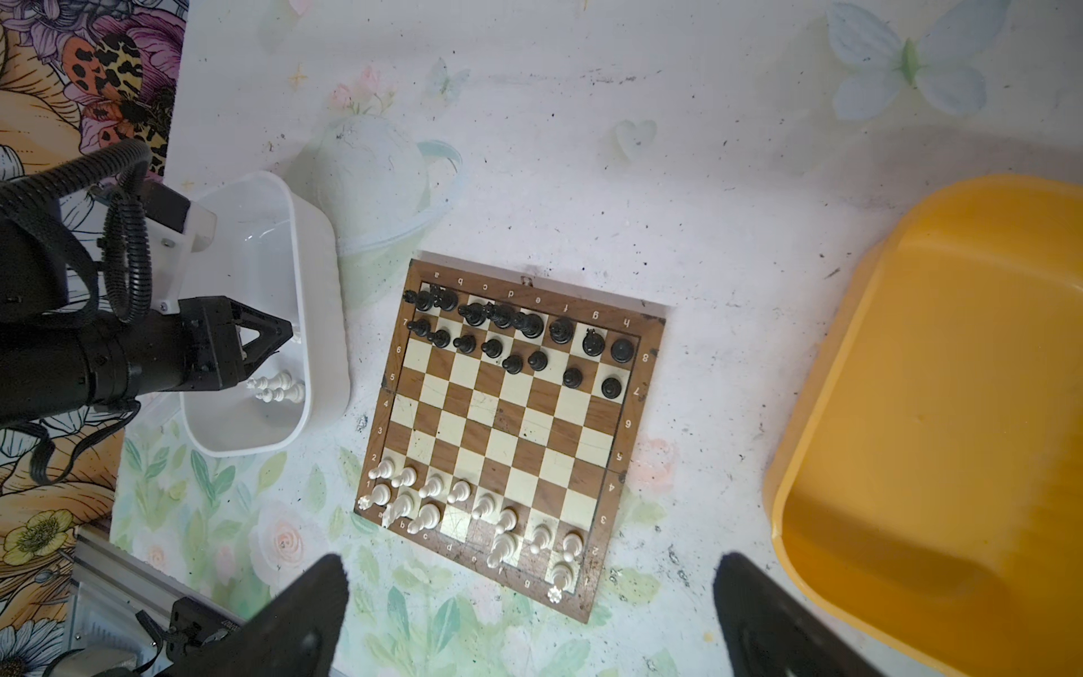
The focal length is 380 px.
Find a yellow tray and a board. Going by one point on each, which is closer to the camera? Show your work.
Yellow tray: at (923, 485), depth ≈ 25.7 cm
Board: at (516, 433), depth ≈ 32.8 cm
Comparison: 25.7 < 32.8
Closer: yellow tray
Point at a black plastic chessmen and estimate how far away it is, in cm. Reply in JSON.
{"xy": [611, 386], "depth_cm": 30.3}
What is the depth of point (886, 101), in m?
0.271
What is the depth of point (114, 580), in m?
0.502
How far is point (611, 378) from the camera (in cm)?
30.2
